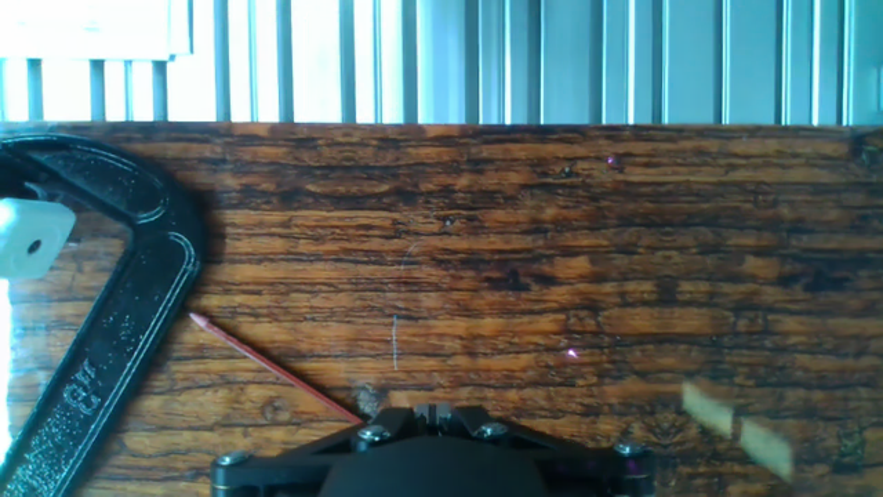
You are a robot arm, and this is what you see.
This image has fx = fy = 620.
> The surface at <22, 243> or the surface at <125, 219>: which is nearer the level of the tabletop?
The surface at <125, 219>.
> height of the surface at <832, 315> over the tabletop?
0.0 cm.
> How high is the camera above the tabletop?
40.1 cm.
